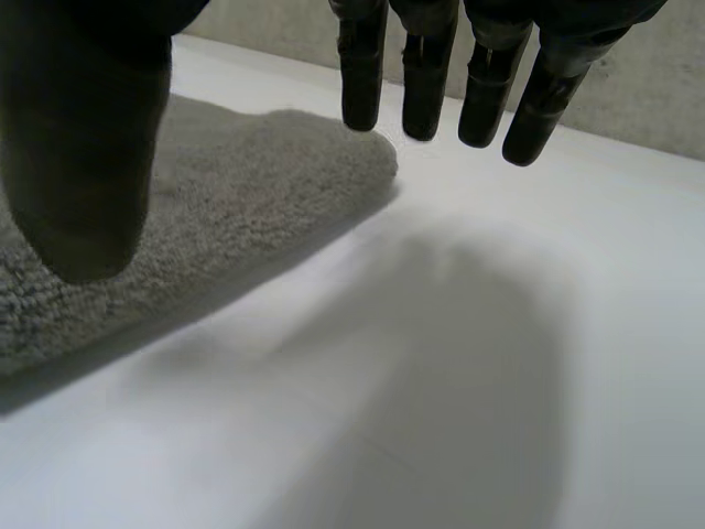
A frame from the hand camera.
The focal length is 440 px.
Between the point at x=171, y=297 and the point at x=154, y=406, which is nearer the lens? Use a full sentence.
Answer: Of the two, the point at x=154, y=406 and the point at x=171, y=297, the one nearest the camera is the point at x=154, y=406.
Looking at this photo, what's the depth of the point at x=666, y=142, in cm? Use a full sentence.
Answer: In camera coordinates, the point at x=666, y=142 has a depth of 49.4 centimeters.
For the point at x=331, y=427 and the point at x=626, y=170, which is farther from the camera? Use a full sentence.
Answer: Of the two, the point at x=331, y=427 and the point at x=626, y=170, the farther is the point at x=626, y=170.
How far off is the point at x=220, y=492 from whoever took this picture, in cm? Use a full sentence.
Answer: Measured from the camera, the point at x=220, y=492 is 10.6 centimeters away.
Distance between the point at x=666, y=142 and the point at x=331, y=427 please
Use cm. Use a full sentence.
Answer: distance from the point at x=666, y=142 to the point at x=331, y=427 is roughly 55.5 centimeters
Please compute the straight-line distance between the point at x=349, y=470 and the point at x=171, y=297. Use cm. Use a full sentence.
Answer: The distance from the point at x=349, y=470 to the point at x=171, y=297 is 8.6 centimeters.
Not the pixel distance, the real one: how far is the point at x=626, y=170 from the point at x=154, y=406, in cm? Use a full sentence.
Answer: The direct distance between the point at x=626, y=170 and the point at x=154, y=406 works out to 43.4 centimeters.
